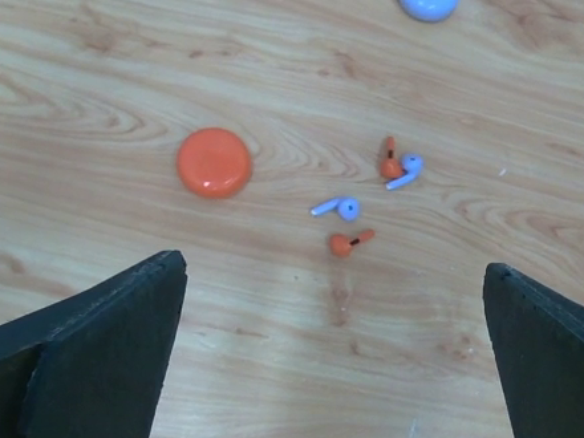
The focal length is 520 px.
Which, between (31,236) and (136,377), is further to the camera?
(31,236)

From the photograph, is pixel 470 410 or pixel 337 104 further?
pixel 337 104

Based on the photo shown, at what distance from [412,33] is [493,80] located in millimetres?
75

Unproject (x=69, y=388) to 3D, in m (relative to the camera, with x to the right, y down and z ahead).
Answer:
(-0.038, 0.029, 0.092)

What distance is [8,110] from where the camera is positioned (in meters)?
0.370

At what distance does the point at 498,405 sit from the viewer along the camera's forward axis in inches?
13.41

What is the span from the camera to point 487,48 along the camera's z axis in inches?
16.06

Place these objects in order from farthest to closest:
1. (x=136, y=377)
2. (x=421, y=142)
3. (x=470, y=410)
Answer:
1. (x=421, y=142)
2. (x=470, y=410)
3. (x=136, y=377)

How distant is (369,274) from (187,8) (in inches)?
9.58

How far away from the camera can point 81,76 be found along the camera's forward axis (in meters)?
0.380

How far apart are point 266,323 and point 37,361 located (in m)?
0.268

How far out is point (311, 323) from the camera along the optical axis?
13.66 inches

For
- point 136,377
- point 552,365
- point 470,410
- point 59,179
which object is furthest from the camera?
point 59,179

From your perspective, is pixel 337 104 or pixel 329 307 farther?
pixel 337 104

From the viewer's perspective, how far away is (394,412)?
1.103 ft

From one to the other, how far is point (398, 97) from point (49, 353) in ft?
1.144

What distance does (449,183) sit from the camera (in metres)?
0.377

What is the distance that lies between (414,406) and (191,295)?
6.44 inches

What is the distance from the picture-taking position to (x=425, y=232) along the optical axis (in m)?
0.367

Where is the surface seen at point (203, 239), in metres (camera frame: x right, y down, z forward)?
(-0.059, 0.014, 0.356)

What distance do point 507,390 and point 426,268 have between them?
23.9 centimetres

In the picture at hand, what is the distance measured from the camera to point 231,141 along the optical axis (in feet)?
1.162

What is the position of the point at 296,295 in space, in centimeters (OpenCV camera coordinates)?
(0.4, 5.1, 35.1)
